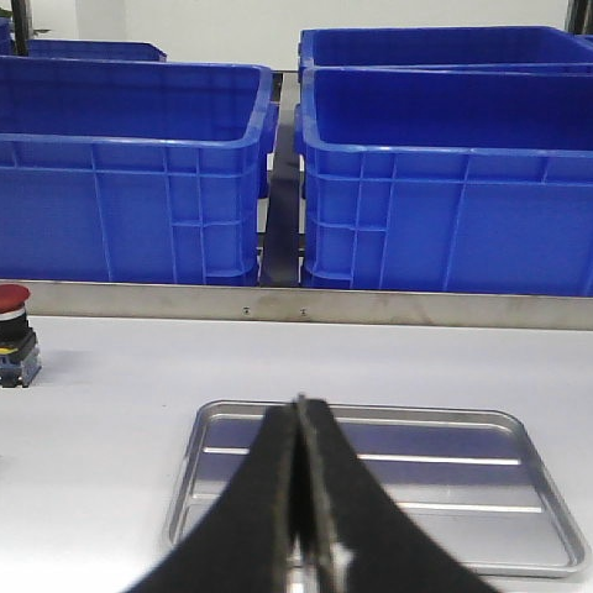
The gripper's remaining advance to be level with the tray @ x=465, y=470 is twenty-three centimetres.
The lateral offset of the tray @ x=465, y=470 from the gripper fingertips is eleven centimetres right.
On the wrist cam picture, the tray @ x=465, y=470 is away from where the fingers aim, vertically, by eighteen centimetres down.
